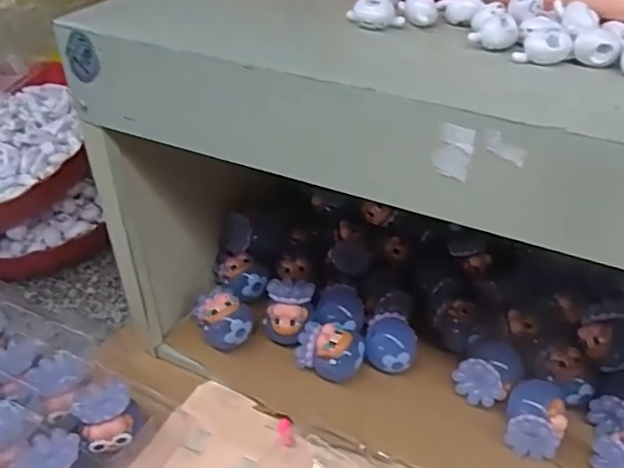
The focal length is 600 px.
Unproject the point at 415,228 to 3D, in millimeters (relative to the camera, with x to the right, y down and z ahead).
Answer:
(100, -6, 571)

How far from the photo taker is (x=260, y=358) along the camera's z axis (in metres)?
0.49

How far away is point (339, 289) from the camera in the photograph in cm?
50.6

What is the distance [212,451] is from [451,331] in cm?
20.4

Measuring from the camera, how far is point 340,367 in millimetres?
452

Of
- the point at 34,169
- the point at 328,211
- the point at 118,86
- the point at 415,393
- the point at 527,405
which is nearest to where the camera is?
the point at 118,86

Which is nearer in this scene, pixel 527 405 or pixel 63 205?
pixel 527 405

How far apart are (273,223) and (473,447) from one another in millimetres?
254

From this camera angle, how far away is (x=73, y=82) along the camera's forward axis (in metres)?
0.36

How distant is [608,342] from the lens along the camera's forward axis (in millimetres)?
426

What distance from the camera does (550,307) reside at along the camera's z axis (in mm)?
484

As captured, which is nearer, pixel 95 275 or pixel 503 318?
pixel 503 318

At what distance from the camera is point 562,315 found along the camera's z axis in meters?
0.48

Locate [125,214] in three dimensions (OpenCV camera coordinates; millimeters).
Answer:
(-130, -14, 425)

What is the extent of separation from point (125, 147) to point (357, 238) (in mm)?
233

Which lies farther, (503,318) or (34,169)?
(34,169)

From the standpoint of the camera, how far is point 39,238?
22.61 inches

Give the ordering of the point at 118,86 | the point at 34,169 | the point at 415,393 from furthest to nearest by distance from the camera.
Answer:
the point at 34,169
the point at 415,393
the point at 118,86

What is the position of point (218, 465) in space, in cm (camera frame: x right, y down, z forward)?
(-6.6, 16.3, 42.6)

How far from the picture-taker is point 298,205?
1.851 ft

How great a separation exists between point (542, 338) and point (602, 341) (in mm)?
47

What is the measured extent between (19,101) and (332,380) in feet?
1.35

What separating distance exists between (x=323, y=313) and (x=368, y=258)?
0.07m
